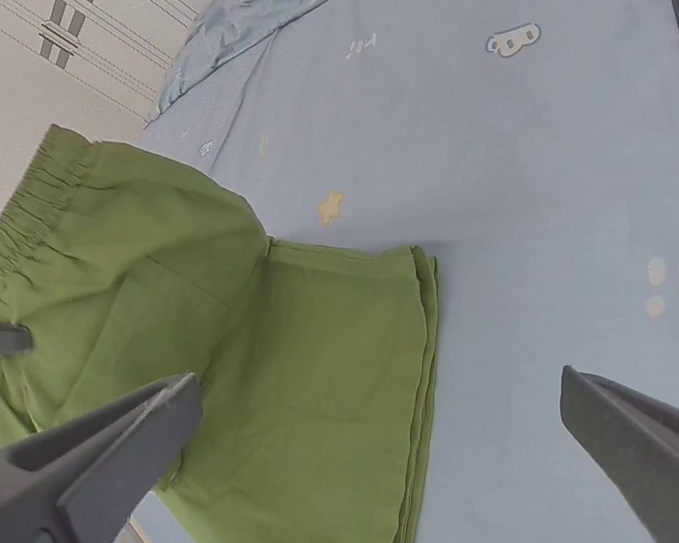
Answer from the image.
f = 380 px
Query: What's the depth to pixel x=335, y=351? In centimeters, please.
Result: 30.1 centimeters
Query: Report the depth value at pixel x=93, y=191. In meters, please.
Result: 0.207 meters
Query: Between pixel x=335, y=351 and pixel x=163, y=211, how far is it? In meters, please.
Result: 0.160 meters
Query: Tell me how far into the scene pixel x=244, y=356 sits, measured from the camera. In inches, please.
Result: 13.8 inches
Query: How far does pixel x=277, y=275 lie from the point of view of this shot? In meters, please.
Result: 0.360 meters
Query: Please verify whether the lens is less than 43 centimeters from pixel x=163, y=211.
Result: Yep
